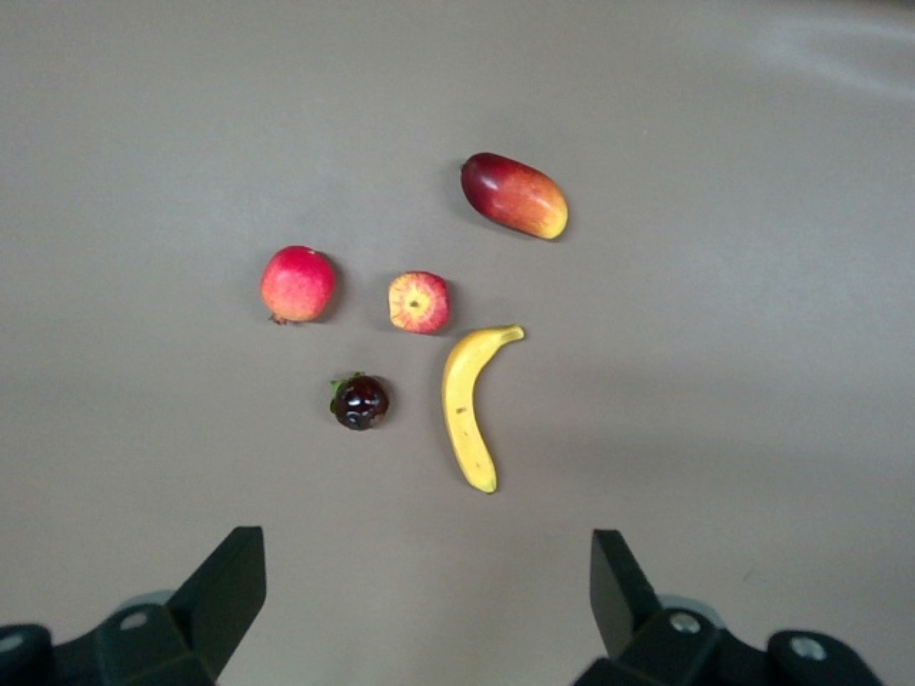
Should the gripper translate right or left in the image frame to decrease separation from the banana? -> right
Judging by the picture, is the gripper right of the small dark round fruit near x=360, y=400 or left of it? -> right
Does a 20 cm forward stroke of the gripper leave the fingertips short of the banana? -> yes
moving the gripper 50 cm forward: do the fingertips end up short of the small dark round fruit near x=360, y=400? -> no
